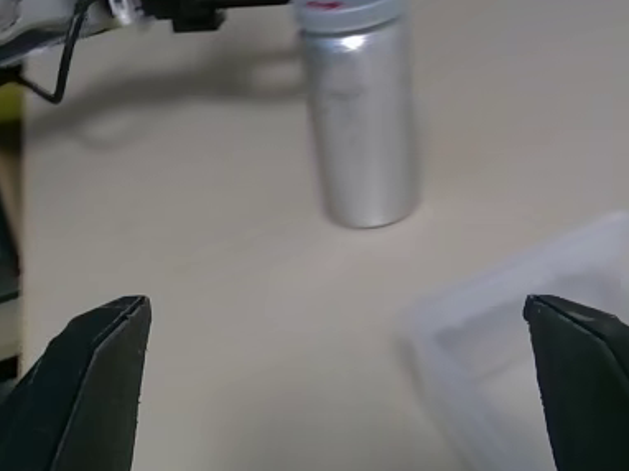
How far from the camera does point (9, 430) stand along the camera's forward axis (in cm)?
7.9

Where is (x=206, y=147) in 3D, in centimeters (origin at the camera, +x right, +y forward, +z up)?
(-7.7, 46.6, 6.2)

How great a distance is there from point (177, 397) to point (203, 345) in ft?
0.103

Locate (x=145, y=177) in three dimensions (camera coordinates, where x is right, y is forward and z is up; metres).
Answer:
(-0.115, 0.444, 0.040)

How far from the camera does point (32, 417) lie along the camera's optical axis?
0.265ft

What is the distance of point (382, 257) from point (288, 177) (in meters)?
0.112

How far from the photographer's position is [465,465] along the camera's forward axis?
0.211m

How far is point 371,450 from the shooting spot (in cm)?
22.2

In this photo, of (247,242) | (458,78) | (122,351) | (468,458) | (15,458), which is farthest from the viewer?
(458,78)

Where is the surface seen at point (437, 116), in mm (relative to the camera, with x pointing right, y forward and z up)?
(81, 441, 79)

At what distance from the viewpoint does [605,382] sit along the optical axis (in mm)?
94

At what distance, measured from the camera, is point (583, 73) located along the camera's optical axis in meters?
0.456

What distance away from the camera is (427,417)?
0.757ft

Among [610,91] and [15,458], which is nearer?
[15,458]

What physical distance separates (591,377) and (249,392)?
17.6 cm

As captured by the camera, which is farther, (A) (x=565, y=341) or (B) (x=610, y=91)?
(B) (x=610, y=91)

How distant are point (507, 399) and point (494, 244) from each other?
10.2 centimetres

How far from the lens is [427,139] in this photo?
1.361 feet

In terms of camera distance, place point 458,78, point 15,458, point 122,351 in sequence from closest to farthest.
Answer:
point 15,458 < point 122,351 < point 458,78

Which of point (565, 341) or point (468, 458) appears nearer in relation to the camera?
point (565, 341)

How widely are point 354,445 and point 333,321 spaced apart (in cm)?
6.9

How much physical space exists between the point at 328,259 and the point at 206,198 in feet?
0.371

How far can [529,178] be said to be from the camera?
0.354 meters
